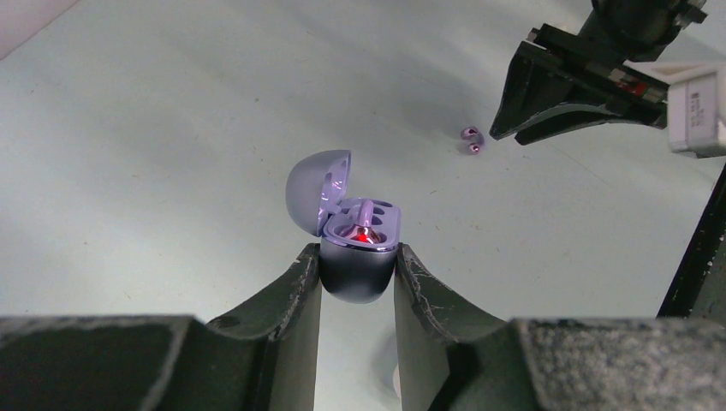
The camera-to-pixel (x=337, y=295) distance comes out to 4 in.
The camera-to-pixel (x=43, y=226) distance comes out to 14 in.
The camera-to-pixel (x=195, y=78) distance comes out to 16 in.
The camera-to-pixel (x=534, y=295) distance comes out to 14 in.
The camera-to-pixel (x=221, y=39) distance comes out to 16 in.
